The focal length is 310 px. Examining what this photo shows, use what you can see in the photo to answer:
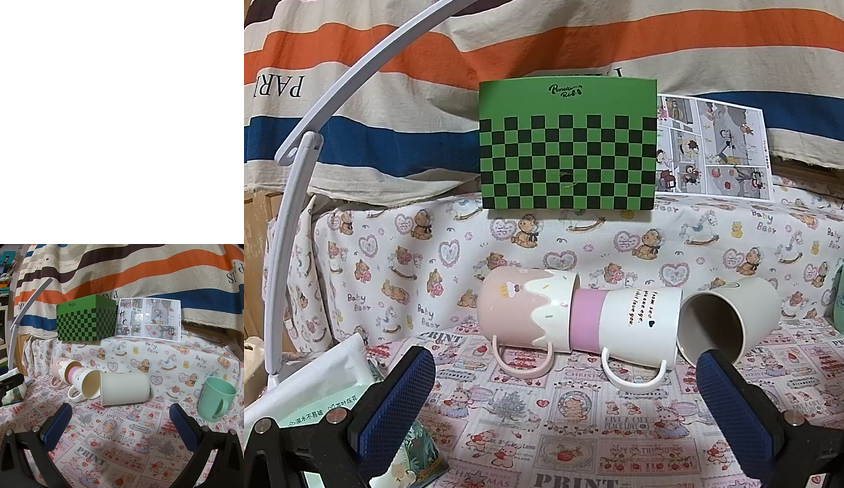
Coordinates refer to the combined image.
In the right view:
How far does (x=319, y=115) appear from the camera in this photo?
0.562ft

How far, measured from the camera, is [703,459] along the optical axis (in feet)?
0.50

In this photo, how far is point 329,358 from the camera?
152mm

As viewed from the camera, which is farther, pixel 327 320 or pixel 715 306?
pixel 327 320

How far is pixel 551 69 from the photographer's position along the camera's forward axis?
35.6cm

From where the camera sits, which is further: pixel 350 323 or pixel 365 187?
pixel 350 323

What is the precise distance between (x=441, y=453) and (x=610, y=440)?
0.12 metres

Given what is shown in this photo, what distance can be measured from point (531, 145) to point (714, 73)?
1.065 feet

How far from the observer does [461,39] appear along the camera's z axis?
1.052ft

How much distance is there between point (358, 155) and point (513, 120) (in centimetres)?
20.6

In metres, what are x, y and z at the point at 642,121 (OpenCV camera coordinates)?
(0.089, -0.114, 0.262)

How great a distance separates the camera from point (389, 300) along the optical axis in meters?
0.38

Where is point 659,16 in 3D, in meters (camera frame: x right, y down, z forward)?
(0.159, -0.335, 0.339)

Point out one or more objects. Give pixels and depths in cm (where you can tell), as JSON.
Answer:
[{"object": "plain white cup without handle", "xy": [731, 321]}, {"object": "green checkered box", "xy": [566, 146], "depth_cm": 27.8}, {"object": "tissue pack", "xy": [306, 392]}]

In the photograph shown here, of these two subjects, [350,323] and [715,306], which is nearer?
[715,306]

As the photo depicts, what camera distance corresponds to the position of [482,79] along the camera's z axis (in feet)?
1.11

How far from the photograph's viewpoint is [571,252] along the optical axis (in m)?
0.32

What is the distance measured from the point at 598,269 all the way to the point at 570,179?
0.342 ft
